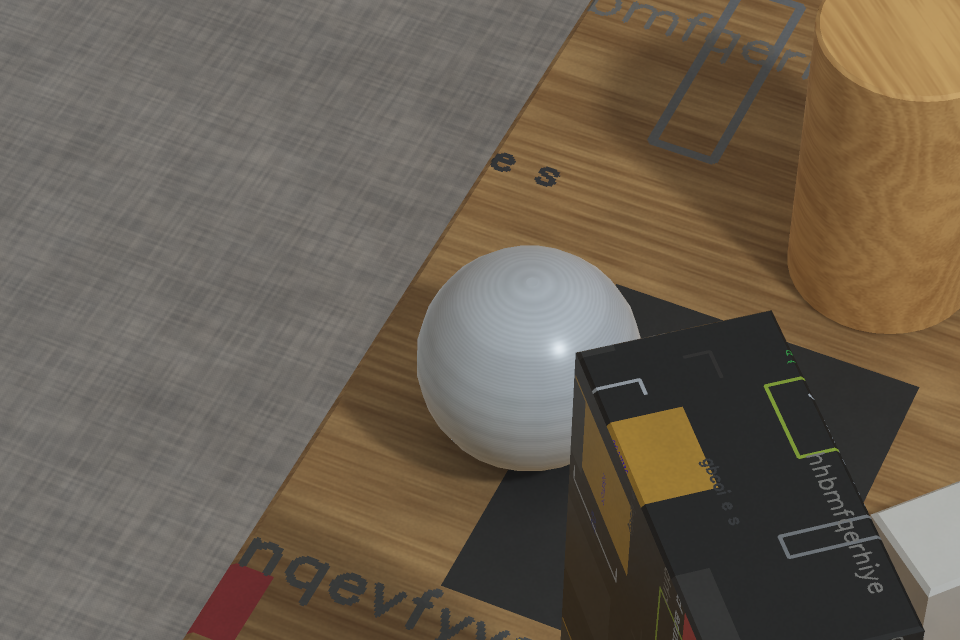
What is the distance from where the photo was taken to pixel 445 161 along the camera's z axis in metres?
1.97

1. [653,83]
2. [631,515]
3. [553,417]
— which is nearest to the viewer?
[631,515]

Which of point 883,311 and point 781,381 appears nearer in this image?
point 781,381

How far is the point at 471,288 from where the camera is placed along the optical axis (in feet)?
2.68

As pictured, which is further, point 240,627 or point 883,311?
point 883,311

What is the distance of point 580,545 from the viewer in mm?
685

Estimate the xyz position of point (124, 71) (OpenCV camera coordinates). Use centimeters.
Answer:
(-21.6, -15.1, 201.7)

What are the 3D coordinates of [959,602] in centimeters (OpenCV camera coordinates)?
(11.5, 6.8, 79.6)

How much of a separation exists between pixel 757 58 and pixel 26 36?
114.9cm

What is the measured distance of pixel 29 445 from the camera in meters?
1.82

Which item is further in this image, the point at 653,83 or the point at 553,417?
the point at 653,83

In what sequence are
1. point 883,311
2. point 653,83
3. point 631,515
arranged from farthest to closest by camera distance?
point 653,83 → point 883,311 → point 631,515

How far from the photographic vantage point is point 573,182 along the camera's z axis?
915 mm

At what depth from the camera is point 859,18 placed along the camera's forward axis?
0.83m

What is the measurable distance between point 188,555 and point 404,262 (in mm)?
242

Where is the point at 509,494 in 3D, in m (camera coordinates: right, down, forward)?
(0.007, 0.044, 0.841)

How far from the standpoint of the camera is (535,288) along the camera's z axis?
811 millimetres

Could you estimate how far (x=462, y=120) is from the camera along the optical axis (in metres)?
1.99

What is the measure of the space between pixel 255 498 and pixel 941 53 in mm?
1015

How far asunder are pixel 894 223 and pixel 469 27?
3.988 feet

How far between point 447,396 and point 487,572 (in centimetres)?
4.6

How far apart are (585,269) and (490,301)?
27mm

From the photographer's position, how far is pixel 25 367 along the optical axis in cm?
185.8
